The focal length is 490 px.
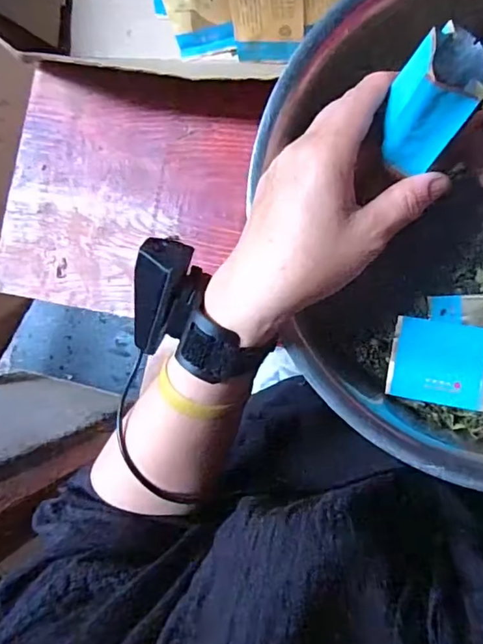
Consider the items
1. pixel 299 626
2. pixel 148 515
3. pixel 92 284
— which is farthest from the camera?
pixel 92 284

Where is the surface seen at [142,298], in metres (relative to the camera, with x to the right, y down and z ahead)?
(-0.059, -0.015, 0.303)

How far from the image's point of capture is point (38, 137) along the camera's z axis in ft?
1.438

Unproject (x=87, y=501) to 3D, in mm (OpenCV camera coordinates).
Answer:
(-100, 117, 339)

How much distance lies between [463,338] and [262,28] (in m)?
0.277

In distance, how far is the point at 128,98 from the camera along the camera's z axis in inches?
16.58

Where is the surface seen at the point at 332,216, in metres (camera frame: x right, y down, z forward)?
(0.046, -0.053, 0.243)

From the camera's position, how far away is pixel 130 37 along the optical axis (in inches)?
16.62

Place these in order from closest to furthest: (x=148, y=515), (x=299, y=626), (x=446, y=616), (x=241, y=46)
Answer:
(x=299, y=626) < (x=446, y=616) < (x=148, y=515) < (x=241, y=46)

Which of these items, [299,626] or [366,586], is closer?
[299,626]

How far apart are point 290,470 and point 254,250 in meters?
0.207

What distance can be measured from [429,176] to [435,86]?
5.3 centimetres

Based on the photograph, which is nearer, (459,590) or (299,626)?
(299,626)

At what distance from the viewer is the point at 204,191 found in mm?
419

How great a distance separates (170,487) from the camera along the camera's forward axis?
12.85 inches

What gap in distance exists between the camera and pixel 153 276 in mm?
290

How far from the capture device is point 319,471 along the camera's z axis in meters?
0.387

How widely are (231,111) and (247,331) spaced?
23.0cm

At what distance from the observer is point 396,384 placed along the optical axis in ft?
1.090

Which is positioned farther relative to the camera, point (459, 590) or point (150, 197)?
point (150, 197)

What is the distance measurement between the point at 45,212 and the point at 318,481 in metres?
0.320

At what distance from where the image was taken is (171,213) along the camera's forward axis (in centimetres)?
42.3

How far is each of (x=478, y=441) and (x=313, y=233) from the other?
186 millimetres
